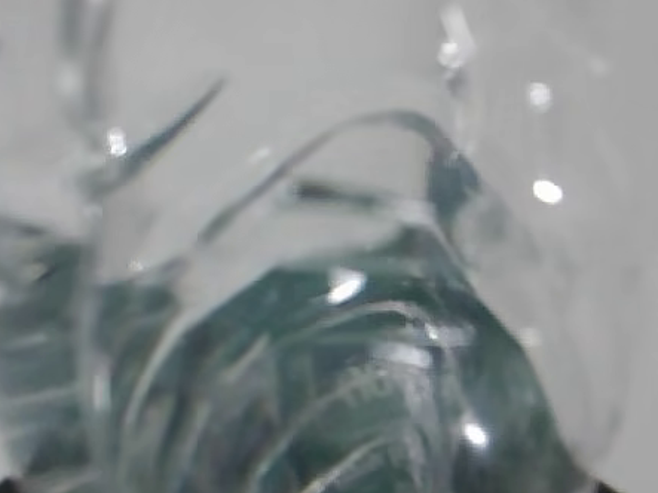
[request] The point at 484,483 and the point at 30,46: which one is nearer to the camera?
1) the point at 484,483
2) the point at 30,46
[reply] 1
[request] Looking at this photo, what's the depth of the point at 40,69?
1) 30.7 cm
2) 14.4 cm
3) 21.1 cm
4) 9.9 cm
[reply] 1
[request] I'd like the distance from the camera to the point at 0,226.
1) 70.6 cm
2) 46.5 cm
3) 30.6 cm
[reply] 3
